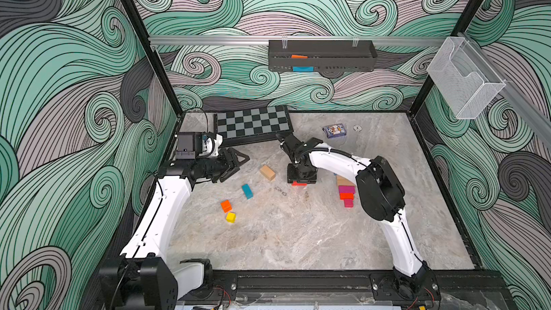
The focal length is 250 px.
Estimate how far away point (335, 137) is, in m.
1.130
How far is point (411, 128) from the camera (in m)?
1.187
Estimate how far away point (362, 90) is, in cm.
119.5
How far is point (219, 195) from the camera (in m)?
0.947
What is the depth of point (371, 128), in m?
1.174
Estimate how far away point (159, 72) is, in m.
1.063
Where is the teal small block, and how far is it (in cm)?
(248, 193), 94.0 cm
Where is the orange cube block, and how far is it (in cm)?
(226, 206), 89.6 cm
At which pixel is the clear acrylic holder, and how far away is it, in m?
(463, 77), 0.795 m
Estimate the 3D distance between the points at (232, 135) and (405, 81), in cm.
83.7
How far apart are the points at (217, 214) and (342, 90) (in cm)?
78.2
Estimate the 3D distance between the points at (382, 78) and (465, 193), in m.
0.568
